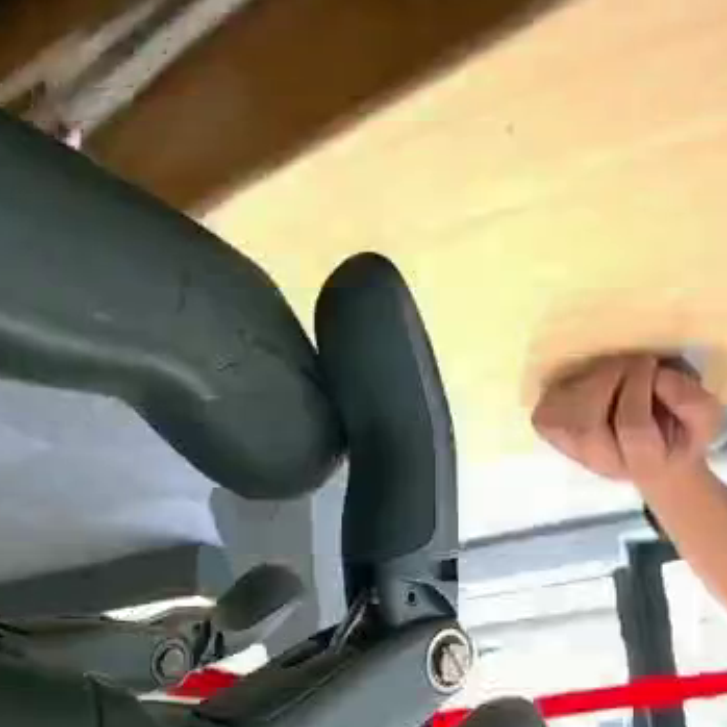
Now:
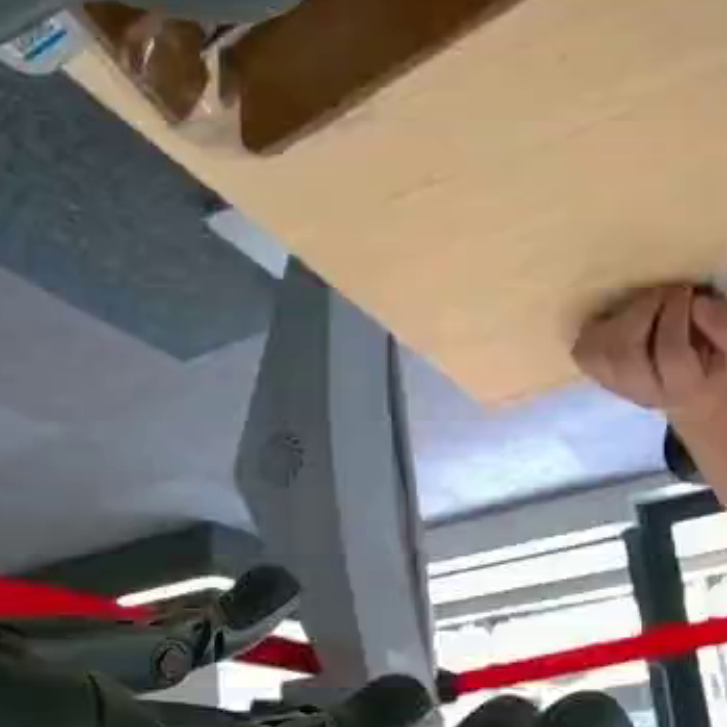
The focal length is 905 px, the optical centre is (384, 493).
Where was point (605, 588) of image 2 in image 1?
[593, 626]
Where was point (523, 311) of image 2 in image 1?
[482, 375]
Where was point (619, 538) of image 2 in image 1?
[609, 577]
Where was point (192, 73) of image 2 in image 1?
moved
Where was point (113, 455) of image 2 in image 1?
[101, 471]
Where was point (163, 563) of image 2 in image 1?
[149, 581]
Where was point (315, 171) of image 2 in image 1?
[252, 232]
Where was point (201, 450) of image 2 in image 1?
[189, 471]
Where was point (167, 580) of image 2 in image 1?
[152, 598]
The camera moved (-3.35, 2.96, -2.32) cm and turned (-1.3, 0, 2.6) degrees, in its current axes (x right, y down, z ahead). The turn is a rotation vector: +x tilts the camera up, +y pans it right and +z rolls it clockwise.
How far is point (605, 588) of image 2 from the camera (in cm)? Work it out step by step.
Match in image 1: (593, 626)
Lens distortion: small
With the camera's turn undone = (593, 626) rotated by (1.3, 0, -2.6) degrees = (598, 596)
Disparity in y = 596 - 588 = 8 px, too small to triangulate
Depth by eye ≈ 380.4 cm
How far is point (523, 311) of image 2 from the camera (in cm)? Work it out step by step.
Match in image 1: (482, 375)
Lens distortion: small
With the camera's turn undone = (482, 375) rotated by (1.3, 0, -2.6) degrees = (476, 350)
Disparity in x = 476 - 523 = -47 px
Pixels from centre = 476 - 384 = 92 px
Depth = (focal length * move right - pixels from centre * move ahead) / disparity = (905 * (-3.35) - 92 * (-2.32)) / (-47) = (-3031.75 - (-213.44)) / (-47) = -2818.31 / (-47) = 60.0 cm
